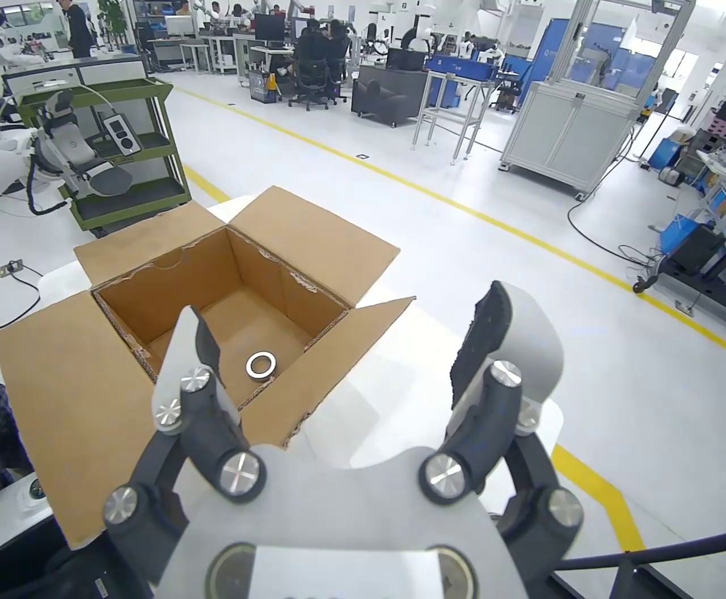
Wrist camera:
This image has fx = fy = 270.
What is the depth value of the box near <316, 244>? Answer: Around 44.4 centimeters
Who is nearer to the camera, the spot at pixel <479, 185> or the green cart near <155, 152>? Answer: The green cart near <155, 152>
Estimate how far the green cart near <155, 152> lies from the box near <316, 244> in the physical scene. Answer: Around 151.9 centimeters
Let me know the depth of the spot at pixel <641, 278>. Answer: Around 160.1 centimeters
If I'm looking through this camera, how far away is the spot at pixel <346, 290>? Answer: Around 39.4 centimeters
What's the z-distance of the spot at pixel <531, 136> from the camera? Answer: Around 255.3 centimeters
